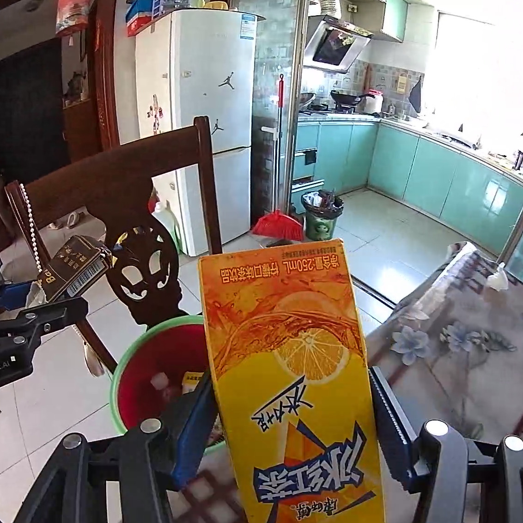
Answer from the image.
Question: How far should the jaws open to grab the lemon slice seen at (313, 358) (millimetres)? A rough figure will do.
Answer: 20 millimetres

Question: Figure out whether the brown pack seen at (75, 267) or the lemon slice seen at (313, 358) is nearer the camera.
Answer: the lemon slice

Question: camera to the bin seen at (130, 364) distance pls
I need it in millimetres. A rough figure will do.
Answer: 402 millimetres

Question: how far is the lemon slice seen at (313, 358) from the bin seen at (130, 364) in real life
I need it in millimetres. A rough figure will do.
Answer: 415 millimetres

